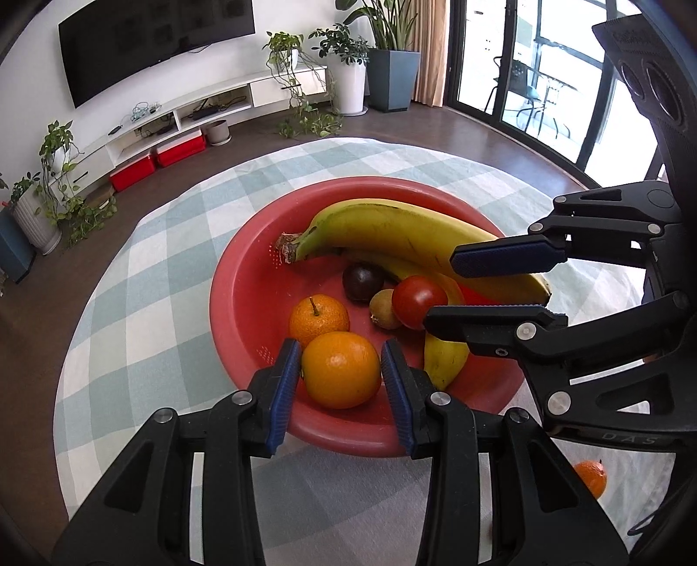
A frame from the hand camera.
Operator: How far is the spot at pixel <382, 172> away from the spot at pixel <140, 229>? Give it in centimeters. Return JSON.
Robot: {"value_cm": 32.4}
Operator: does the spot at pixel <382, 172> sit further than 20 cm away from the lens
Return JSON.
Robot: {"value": true}
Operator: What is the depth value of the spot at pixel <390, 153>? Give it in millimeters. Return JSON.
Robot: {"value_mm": 353}
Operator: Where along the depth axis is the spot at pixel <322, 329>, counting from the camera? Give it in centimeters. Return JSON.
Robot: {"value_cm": 15.5}
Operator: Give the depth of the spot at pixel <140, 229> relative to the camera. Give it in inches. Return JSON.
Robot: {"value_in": 10.9}
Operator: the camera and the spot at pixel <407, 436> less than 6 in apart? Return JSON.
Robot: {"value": true}
